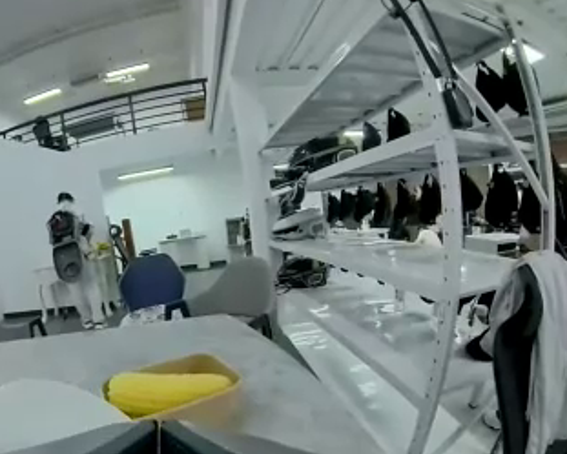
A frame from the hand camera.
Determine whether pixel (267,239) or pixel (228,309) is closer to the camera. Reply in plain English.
It looks like pixel (228,309) is nearer.
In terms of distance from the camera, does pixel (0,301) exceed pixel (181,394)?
yes
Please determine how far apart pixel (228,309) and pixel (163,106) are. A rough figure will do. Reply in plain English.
I get 4.9 metres.
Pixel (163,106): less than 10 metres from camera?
yes
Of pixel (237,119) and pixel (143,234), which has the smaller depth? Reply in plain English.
Pixel (237,119) is closer.
